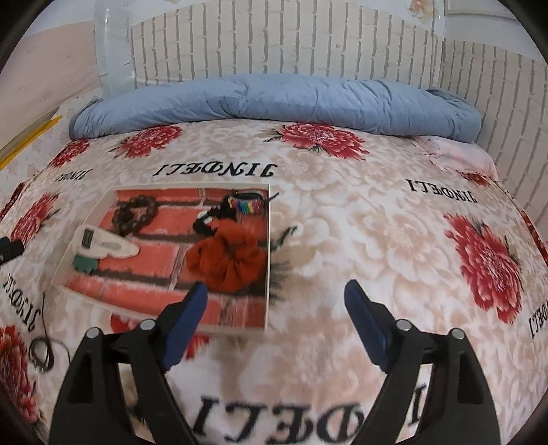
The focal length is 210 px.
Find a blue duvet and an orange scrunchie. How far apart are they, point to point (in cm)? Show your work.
Blue duvet: pixel (379, 107), depth ≈ 60.1 cm
Orange scrunchie: pixel (229, 260), depth ≈ 24.0 cm
Gap in the image plane ≈ 62.8 cm
Depth gap = 60.1 − 24.0 = 36.1 cm
Distance = √(gap in the image plane² + depth gap²) = √(62.8² + 36.1²) = 72.4 cm
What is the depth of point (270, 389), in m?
0.162
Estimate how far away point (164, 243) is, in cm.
28.5
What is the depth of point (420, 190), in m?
0.410
